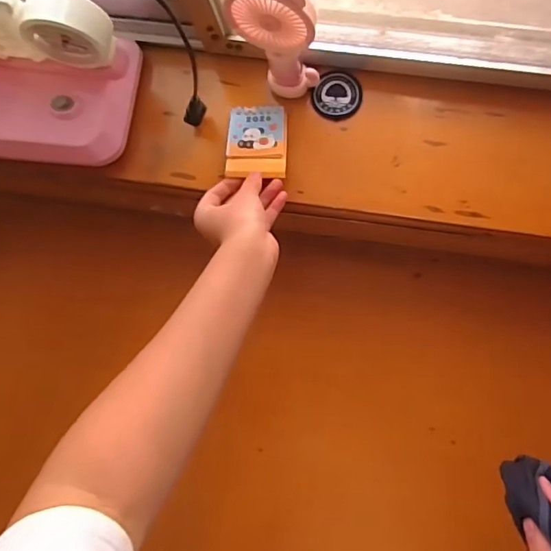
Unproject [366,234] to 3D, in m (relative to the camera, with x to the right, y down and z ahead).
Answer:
(0.103, -0.047, 0.550)

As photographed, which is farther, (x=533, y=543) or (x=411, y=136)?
(x=411, y=136)

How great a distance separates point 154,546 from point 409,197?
47.9 centimetres

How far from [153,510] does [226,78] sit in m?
0.495

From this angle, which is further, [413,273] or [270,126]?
[413,273]

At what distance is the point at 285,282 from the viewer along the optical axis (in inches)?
25.56

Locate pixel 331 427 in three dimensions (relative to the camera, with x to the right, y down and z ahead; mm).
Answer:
(75, 193, 651)

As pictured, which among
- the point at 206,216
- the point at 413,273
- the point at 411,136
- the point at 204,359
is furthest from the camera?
the point at 413,273

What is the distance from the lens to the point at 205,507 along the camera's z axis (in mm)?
621

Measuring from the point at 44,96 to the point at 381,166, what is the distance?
1.220ft

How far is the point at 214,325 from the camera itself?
15.86 inches

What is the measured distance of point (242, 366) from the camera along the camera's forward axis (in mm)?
643

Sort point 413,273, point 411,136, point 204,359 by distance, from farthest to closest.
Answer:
point 413,273 → point 411,136 → point 204,359

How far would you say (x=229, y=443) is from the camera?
63.4 cm

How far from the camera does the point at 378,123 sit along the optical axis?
1.808 feet

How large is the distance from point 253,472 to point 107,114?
451 mm

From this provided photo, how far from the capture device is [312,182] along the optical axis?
55.1 centimetres

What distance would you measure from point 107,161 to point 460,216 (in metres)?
0.396

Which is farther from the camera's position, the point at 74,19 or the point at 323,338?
the point at 323,338

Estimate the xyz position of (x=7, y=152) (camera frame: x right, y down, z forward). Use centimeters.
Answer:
(-29.0, -13.8, 59.3)

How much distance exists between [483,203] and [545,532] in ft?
1.042

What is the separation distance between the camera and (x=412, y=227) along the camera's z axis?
53.8cm

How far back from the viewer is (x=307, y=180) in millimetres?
551
